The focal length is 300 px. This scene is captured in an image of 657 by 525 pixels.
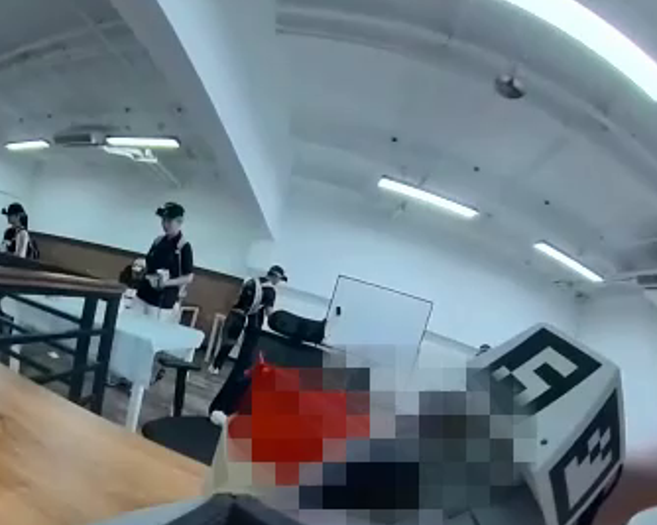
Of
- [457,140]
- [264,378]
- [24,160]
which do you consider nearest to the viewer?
[264,378]

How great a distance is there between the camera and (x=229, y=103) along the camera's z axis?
1916 millimetres

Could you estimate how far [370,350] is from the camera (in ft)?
12.294

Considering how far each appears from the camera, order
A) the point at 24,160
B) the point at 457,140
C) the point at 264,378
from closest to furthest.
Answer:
the point at 264,378 → the point at 457,140 → the point at 24,160

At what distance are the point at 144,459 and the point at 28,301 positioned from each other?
1.533m

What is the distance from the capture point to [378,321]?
381.7 cm

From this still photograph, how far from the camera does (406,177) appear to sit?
14.408 feet

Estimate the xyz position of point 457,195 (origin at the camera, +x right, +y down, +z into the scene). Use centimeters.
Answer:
(190.0, -101.6, 465.5)

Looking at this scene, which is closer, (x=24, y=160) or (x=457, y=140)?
(x=457, y=140)

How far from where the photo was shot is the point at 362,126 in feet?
12.524

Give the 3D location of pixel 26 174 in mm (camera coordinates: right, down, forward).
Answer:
(-5926, -2410, 4324)

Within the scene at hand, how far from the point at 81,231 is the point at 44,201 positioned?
131.5 centimetres

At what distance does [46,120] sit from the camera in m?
3.708

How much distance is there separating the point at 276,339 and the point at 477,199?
408.7 cm

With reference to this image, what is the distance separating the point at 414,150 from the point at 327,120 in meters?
1.119

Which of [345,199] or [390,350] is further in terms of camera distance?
[345,199]

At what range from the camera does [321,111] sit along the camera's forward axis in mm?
3659

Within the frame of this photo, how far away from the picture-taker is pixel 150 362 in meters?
1.293

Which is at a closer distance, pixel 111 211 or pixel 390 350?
pixel 390 350

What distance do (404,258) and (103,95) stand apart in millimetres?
5061

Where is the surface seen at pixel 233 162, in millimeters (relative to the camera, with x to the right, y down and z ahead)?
(-736, -857, 2431)

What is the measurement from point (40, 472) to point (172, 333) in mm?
1618

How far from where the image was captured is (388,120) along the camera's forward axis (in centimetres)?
361.2
